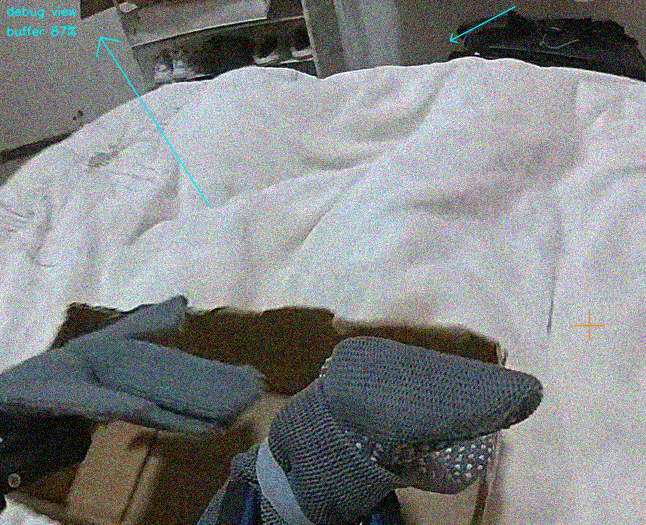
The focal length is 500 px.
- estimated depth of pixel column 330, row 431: 0.095 m
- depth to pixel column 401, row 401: 0.092 m
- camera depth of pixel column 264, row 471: 0.104 m
